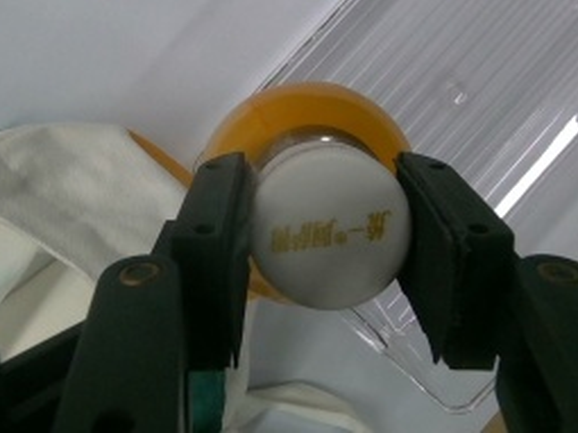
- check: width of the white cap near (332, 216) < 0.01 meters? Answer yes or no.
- no
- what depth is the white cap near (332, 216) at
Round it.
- 9 centimeters
